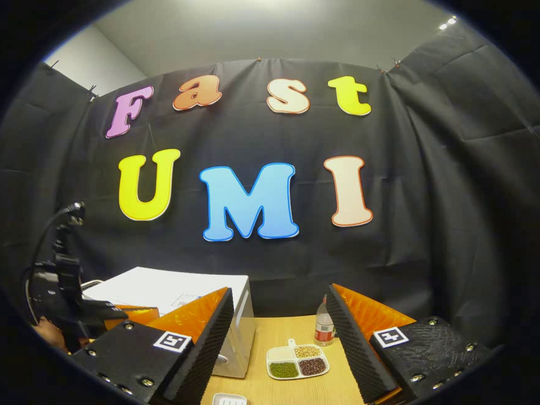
(1) Find the distance between the spot at (196, 179) and the camera. Tell me briefly.
Solution: Depth: 70.5 cm.
(2) how far is it the spot at (402, 185) to the spot at (286, 148)
Tell me briefly.
Solution: That's roughly 50.4 cm.
(3) How far does the camera sit from the spot at (230, 91)? Tell me briefly.
Solution: 73.9 cm.
(4) Estimate how far from the lens the spot at (109, 191) is. Tell me briefly.
Solution: The spot at (109, 191) sits about 67.2 cm away.
(5) Find out if the spot at (266, 312) is farther than 30 cm from the camera
Write 1 for yes and 0 for no.
Solution: 1
(6) In this picture, how far from the camera is the spot at (286, 148)? Tell me briefly.
Solution: Somewhere near 73.3 cm.
(7) Depth estimate for the spot at (402, 185), please. Tell me briefly.
Solution: Around 67.9 cm.
